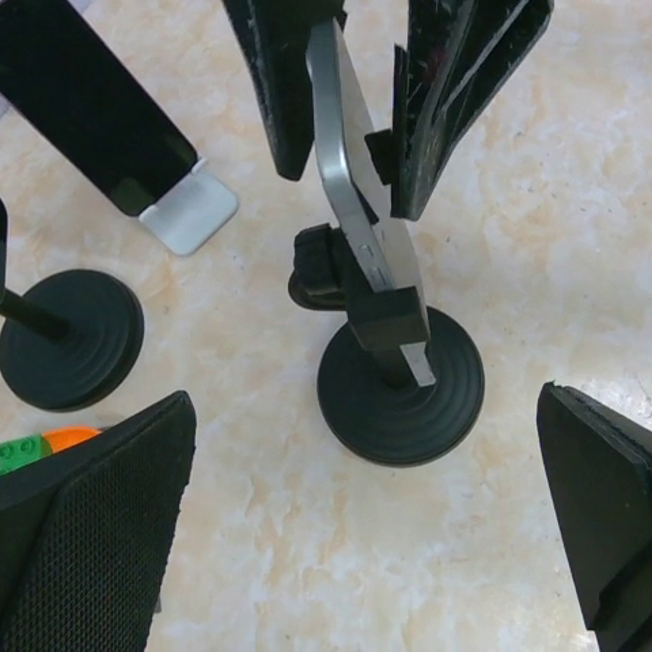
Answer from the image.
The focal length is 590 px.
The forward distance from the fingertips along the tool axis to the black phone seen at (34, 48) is 0.28 m.
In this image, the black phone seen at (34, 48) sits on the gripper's left.
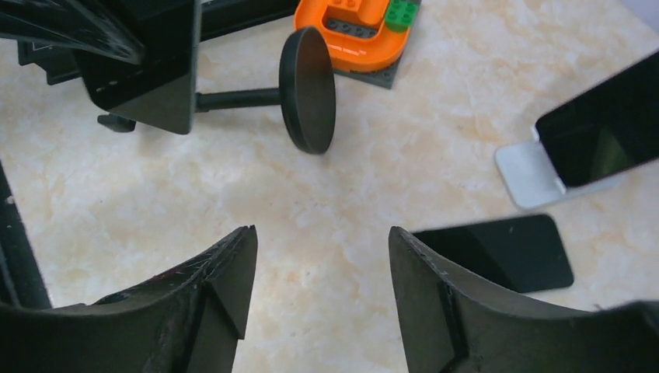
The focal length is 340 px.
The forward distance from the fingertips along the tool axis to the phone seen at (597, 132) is 0.12 m.
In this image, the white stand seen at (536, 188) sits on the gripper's right.
